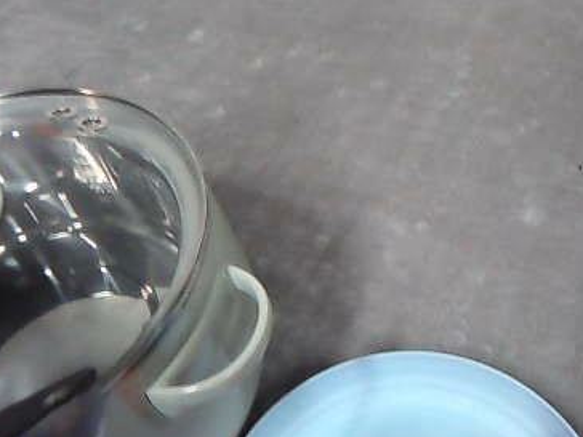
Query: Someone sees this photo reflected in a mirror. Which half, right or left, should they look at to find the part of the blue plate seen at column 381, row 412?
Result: Left.
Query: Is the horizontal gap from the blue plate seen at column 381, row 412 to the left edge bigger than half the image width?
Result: Yes.
